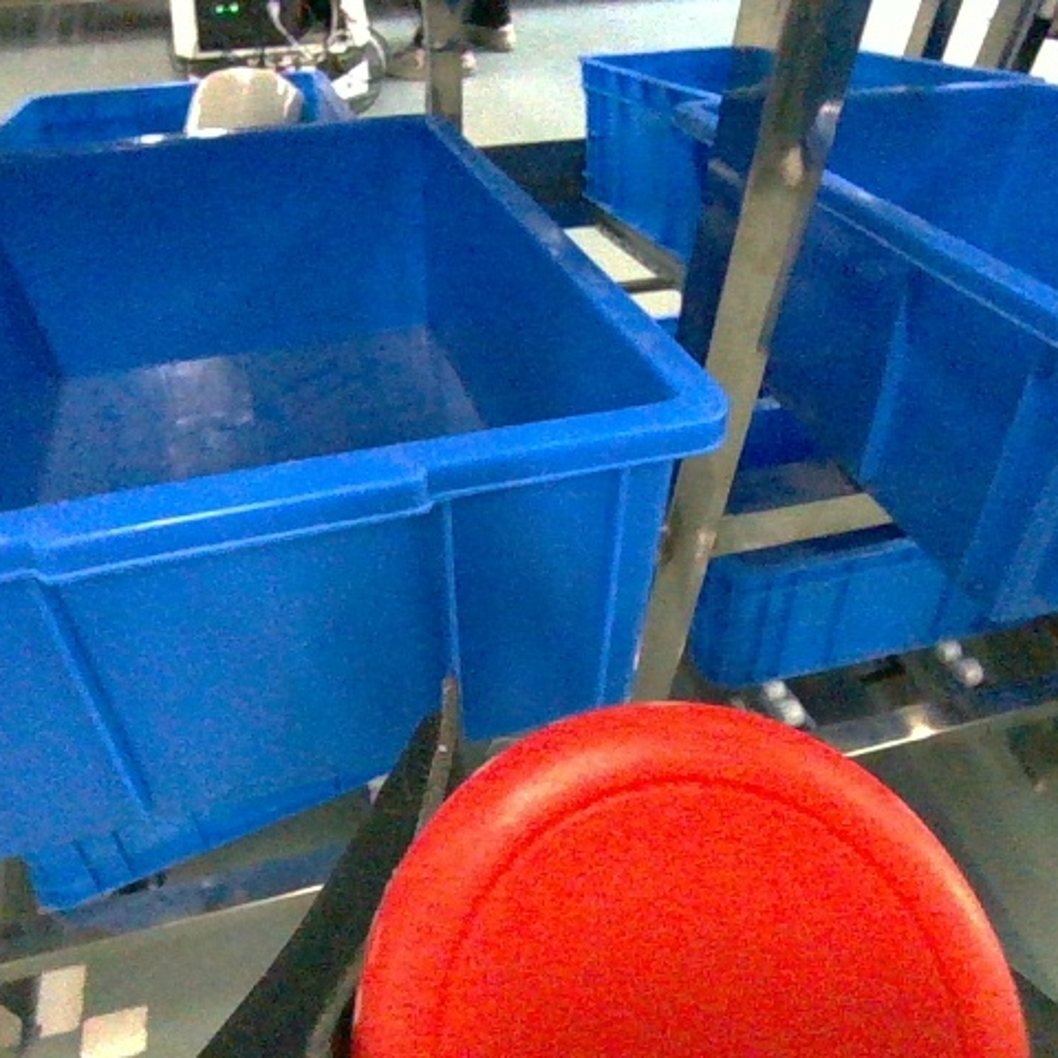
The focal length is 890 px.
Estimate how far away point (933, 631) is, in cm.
101.2
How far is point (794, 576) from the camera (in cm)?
89.1
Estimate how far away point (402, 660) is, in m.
0.345
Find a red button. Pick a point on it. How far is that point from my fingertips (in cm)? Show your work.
Where the fingertips would meet: pixel (584, 746), depth: about 10.0 cm
Red button: pixel (699, 904), depth: about 6.1 cm
Forward = object depth - fingertip depth = 6.1 - 10.0 = -3.9 cm
Right of the fingertips: about 0.5 cm
Down from the fingertips: about 0.2 cm
Straight-line distance = sqrt(forward^2 + right^2 + down^2) = sqrt((-3.9)^2 + 0.5^2 + 0.2^2) = 3.9 cm
